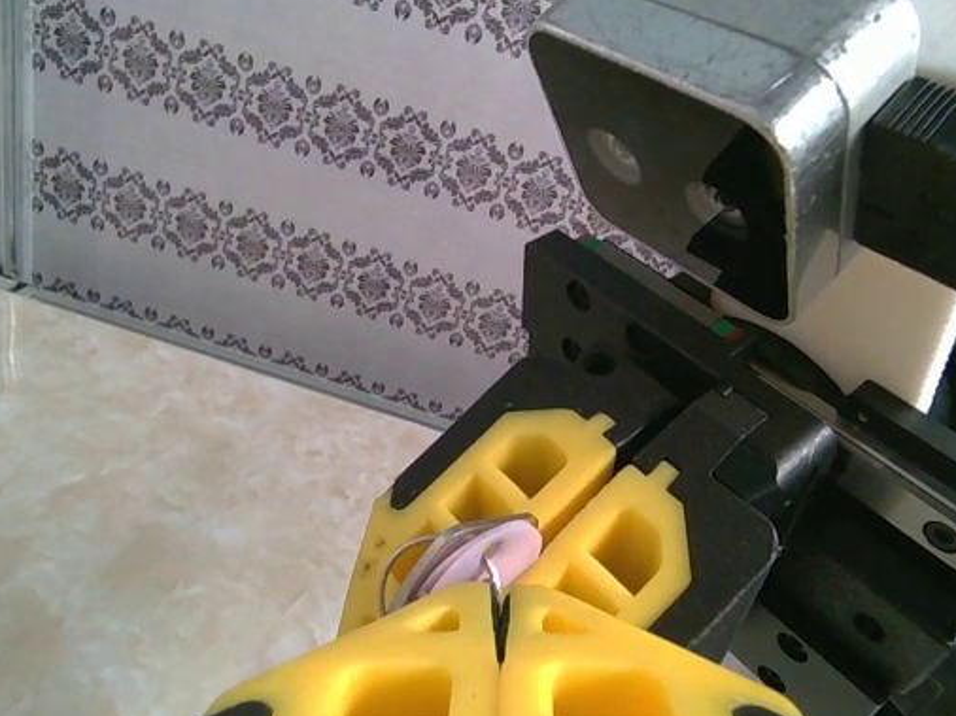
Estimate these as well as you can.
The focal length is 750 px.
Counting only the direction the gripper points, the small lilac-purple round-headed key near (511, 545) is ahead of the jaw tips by 1.5 cm.
